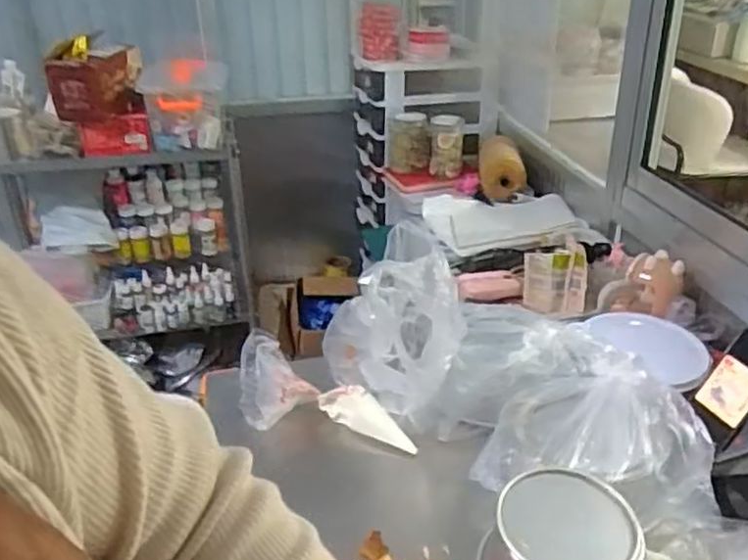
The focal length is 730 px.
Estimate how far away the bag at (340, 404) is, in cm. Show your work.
Endpoints: (241, 355), (414, 455)
Physical size ≈ 27.3 cm
Apparent size = √((414 - 241)² + (455 - 355)²) = 200 px
Depth = focal length · physical size / apparent size = 730 · 27.3 / 200 = 99.6 cm
